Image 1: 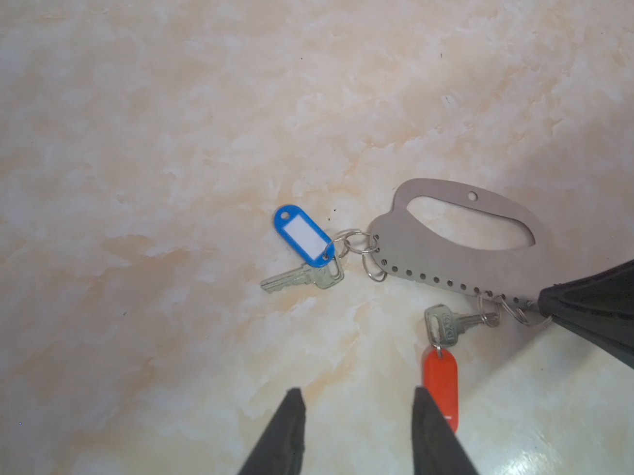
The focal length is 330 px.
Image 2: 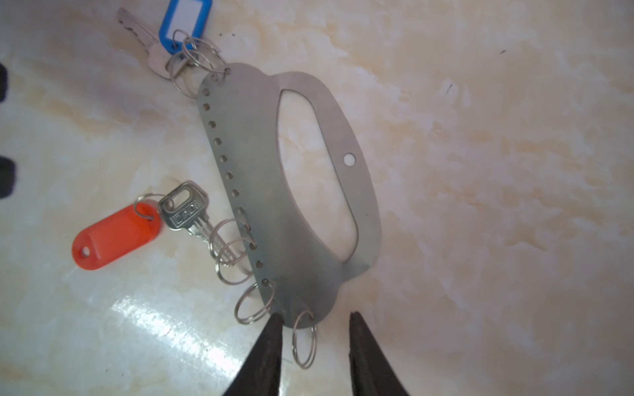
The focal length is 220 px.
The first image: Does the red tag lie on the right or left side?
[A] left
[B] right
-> B
